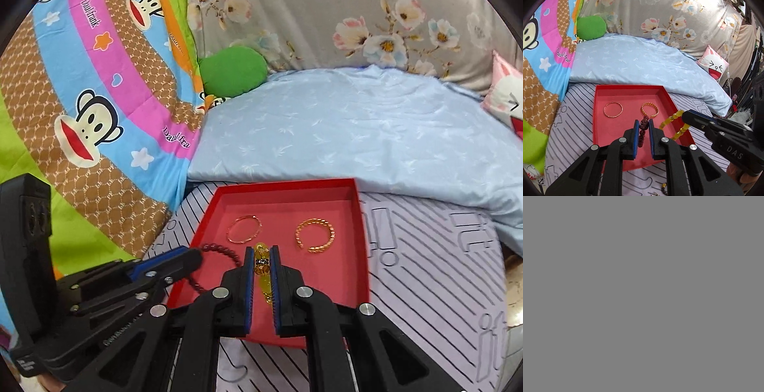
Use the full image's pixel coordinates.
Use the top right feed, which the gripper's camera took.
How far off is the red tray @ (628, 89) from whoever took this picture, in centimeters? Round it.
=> The red tray @ (628, 89) sits about 31 centimeters away.
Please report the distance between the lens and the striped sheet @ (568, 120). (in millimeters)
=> The camera is 197 millimeters from the striped sheet @ (568, 120).
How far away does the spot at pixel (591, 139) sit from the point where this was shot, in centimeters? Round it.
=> I'd say 19 centimeters.
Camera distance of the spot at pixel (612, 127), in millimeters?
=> The spot at pixel (612, 127) sits about 233 millimeters away.
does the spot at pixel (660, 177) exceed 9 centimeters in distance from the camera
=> yes
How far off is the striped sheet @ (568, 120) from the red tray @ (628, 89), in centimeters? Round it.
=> Straight line: 22 centimeters.
